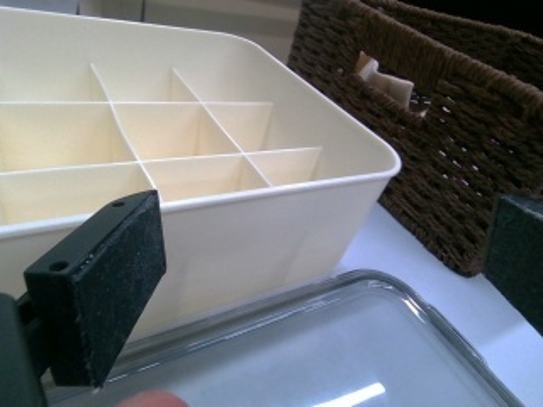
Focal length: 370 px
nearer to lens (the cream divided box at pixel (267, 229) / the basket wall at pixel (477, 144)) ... cream divided box
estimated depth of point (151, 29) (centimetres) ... 26.4
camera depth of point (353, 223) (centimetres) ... 18.7
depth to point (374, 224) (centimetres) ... 27.0
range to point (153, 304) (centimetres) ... 15.0
